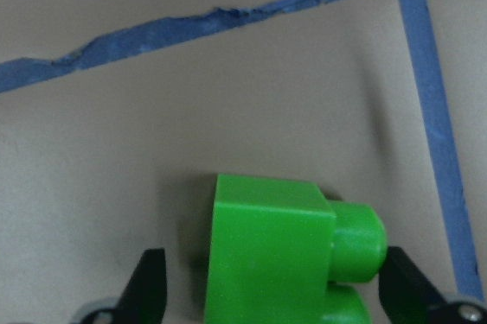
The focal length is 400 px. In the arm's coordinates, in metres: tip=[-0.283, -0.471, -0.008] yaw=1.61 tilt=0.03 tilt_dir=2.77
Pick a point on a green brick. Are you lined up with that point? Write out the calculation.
Green brick: pixel (265, 247)
Spot straight below the gripper: (270, 261)
Error right in the picture ≈ -0.003 m
Error up in the picture ≈ 0.020 m
Picture right, in the arm's axes = (cos(yaw), sin(yaw)) = (cos(1.61), sin(1.61)) = (-0.039, 0.999)
Picture up, in the arm's axes = (-sin(yaw), cos(yaw)) = (-0.999, -0.039)
Move = error right × picture right + error up × picture up = -0.003 × (-0.039, 0.999) + 0.020 × (-0.999, -0.039) = (-0.020, -0.004) m
Target = tip + move = (-0.283, -0.471) + (-0.020, -0.004) = (-0.303, -0.475) m
Distance to move = √((-0.020)² + (-0.004)²) = 0.02040 m
Lined up (within 0.02 m)? 0.02040 ≥ 0.02, so no
